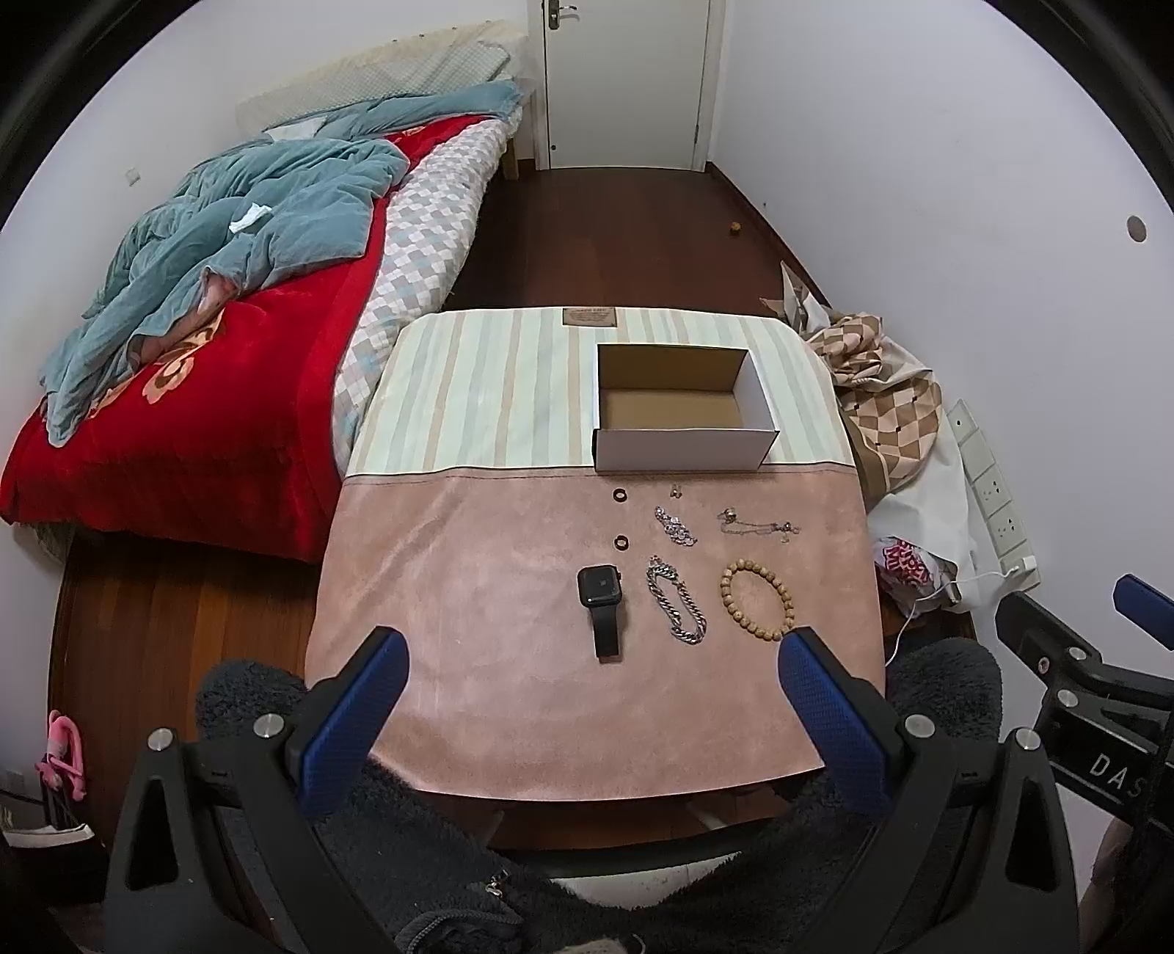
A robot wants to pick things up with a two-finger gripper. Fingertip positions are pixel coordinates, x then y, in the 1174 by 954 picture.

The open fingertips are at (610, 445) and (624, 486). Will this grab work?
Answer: No

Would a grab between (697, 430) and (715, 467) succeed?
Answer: Yes

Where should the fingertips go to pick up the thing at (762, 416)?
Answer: [[729, 394], [770, 393]]

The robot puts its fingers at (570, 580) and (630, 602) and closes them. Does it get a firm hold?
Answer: Yes

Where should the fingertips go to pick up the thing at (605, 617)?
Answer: [[569, 613], [632, 613]]

